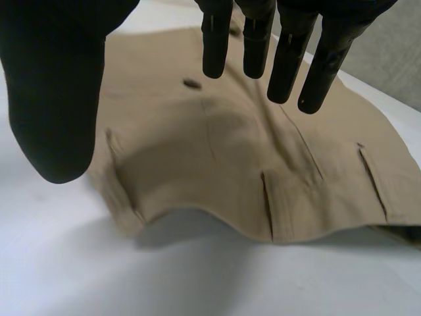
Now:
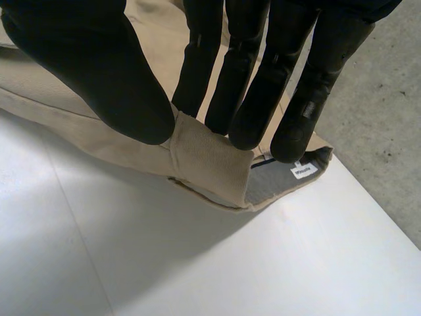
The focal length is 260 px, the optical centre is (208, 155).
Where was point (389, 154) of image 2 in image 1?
out of view
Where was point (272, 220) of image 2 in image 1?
out of view
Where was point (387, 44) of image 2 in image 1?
out of view
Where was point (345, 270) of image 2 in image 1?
out of view
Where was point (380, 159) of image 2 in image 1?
out of view
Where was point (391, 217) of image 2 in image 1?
out of view
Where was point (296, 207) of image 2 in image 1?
out of view
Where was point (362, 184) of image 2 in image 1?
out of view
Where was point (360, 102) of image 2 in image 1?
out of view
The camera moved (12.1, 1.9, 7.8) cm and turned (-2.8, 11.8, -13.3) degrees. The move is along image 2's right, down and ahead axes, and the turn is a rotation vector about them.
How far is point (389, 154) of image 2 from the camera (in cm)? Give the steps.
Same point in image 1: out of view, so can't triangulate
Estimated depth ≈ 50.2 cm
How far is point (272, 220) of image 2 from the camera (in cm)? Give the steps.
Same point in image 1: out of view, so can't triangulate
Estimated depth ≈ 25.8 cm
